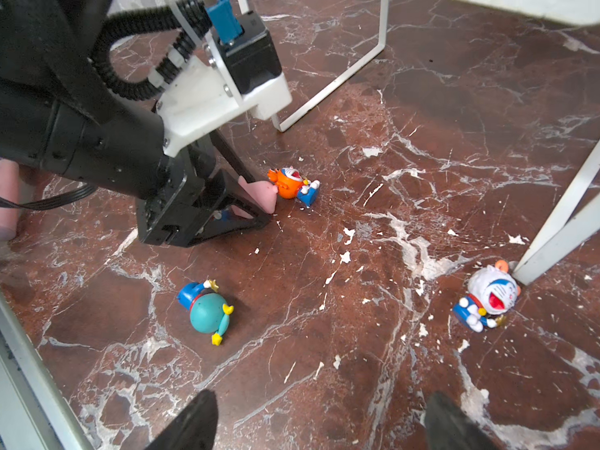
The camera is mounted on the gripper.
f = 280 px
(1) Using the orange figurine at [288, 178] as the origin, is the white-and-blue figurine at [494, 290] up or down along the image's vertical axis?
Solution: Down
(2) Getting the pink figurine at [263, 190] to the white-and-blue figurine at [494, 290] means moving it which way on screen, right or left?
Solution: Right
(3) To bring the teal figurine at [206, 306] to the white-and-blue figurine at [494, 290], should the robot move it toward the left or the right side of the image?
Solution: Right
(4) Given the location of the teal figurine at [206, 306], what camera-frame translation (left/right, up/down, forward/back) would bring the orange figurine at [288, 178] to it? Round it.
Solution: Left by 6 cm; down by 10 cm; back by 5 cm
